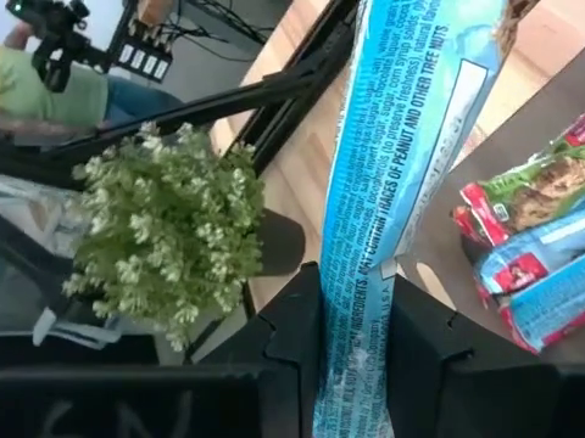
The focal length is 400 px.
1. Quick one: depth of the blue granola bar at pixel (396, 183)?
Roughly 74 mm
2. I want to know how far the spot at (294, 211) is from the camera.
Roughly 460 mm
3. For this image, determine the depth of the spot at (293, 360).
Roughly 60 mm
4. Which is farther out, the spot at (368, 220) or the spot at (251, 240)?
The spot at (251, 240)
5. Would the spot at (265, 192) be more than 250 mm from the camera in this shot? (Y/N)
Y
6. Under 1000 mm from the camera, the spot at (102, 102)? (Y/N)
N
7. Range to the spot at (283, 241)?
Roughly 412 mm
